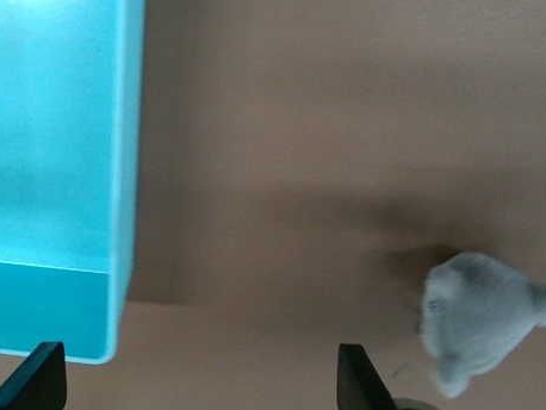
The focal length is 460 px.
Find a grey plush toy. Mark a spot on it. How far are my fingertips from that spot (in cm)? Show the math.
Where the fingertips would meet: at (201, 370), depth ~ 16.4 cm
Grey plush toy: at (482, 306), depth ~ 35.9 cm
Forward = object depth - fingertip depth = 35.9 - 16.4 = 19.5 cm
Right of the fingertips ~ 20.7 cm
Down from the fingertips ~ 2.5 cm
Total distance = sqrt(forward**2 + right**2 + down**2) = sqrt(19.5**2 + 20.7**2 + 2.5**2) = 28.5 cm
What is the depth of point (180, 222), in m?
0.383
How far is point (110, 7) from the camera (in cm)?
32.3
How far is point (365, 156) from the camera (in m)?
0.362
